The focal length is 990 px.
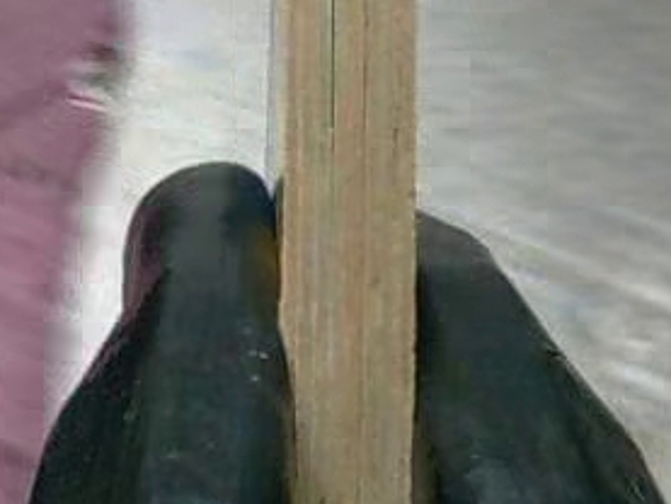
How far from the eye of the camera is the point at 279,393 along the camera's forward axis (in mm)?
64

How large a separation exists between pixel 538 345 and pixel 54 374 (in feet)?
1.833

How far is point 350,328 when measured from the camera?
6.6 centimetres

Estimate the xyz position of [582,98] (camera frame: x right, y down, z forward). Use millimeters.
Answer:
(247, -156, 1010)

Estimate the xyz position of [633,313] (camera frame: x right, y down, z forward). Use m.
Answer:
(0.211, 0.043, 0.732)

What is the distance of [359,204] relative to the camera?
0.068 metres

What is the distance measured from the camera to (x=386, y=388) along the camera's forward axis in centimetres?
6.6

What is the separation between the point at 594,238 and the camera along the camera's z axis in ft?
2.645

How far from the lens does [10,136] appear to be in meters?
0.785

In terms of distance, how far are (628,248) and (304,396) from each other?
76.8cm

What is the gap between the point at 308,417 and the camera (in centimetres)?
6.6

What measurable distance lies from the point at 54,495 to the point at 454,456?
2.5 cm

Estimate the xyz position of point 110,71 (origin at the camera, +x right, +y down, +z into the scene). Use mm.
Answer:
(-214, -172, 914)

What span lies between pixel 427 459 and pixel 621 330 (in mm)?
678

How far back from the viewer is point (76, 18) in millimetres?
967

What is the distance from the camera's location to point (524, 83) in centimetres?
102.4
